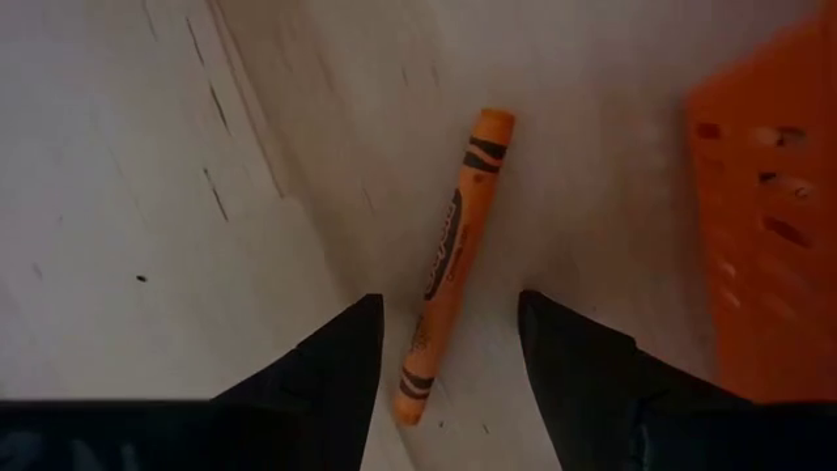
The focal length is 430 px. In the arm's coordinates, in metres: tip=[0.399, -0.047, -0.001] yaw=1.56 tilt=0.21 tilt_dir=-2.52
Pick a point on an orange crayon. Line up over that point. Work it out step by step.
Orange crayon: at (489, 141)
Going straight down, the gripper lands at: (460, 313)
Gap right in the picture ≈ 0.006 m
Gap up in the picture ≈ 0.042 m
Picture right, in the arm's axes = (cos(yaw), sin(yaw)) = (cos(1.56), sin(1.56)) = (0.011, 1.000)
Picture up, in the arm's axes = (-sin(yaw), cos(yaw)) = (-1.000, 0.011)
Move = gap right × picture right + gap up × picture up = 0.006 × (0.011, 1.000) + 0.042 × (-1.000, 0.011) = (-0.042, 0.006) m
New position = tip + move = (0.399, -0.047) + (-0.042, 0.006) = (0.357, -0.041) m
Distance to move = √((-0.042)² + 0.006²) = 0.042 m
Lined up before moving (within 0.02 m)? 0.042 ≥ 0.02, so no
